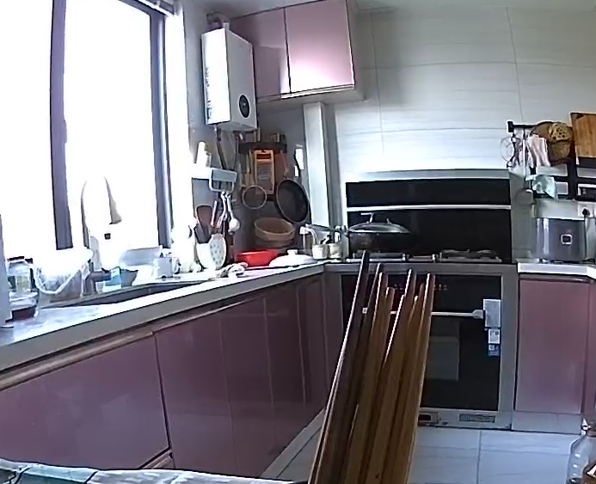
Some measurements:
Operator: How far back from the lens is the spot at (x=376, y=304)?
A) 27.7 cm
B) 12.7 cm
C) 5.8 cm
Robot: A)
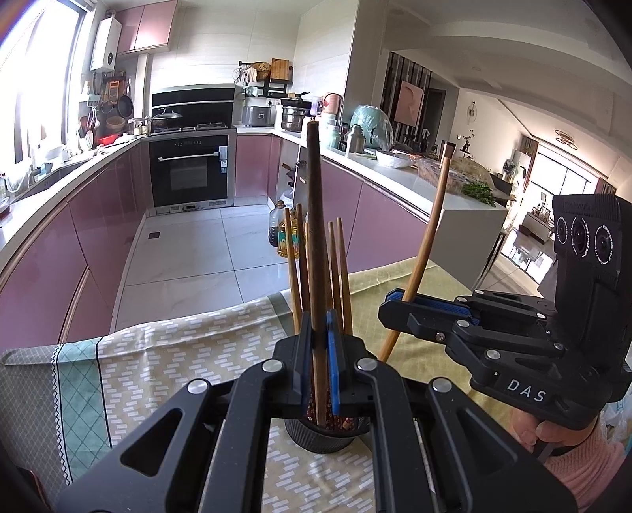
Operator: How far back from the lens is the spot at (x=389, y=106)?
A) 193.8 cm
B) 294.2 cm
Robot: B)
